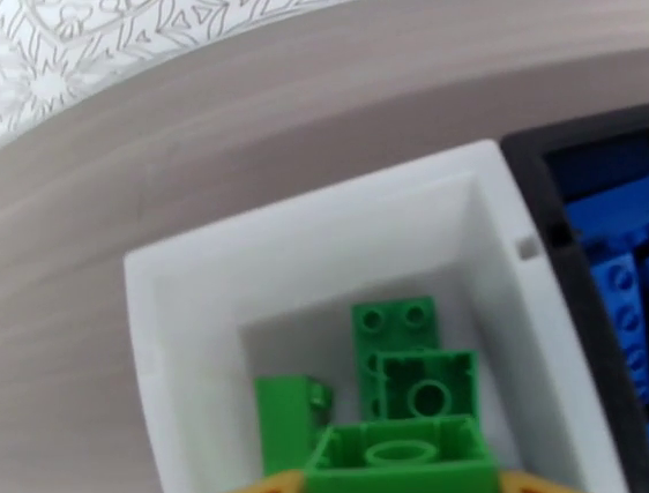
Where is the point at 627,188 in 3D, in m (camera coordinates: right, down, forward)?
(0.119, -0.024, 0.164)

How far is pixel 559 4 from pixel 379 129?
150 millimetres

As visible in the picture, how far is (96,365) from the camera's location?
21.7 cm

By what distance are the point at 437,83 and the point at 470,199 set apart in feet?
0.387

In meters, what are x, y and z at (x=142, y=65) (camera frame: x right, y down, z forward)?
(-0.132, -0.126, 0.303)

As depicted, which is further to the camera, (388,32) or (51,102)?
(51,102)

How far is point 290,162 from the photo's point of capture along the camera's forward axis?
0.234 m

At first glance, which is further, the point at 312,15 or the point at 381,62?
the point at 312,15

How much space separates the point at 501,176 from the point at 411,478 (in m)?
0.091

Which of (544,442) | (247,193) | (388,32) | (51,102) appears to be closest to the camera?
(544,442)

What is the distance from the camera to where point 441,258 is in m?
0.184

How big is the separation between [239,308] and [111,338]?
86mm

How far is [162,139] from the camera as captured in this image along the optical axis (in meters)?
0.256

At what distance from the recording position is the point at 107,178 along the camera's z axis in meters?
0.255

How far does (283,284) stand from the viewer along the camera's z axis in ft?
0.569

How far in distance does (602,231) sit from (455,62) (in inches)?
5.00

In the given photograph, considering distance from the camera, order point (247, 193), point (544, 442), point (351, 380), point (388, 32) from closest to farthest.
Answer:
point (544, 442) < point (351, 380) < point (247, 193) < point (388, 32)

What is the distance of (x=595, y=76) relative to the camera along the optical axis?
223 millimetres

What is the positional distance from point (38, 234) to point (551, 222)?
0.272 m

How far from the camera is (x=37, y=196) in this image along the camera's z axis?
264 mm

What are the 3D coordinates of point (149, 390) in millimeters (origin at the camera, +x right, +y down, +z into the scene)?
(-51, 40, 127)

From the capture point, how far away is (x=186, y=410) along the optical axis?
5.12 inches
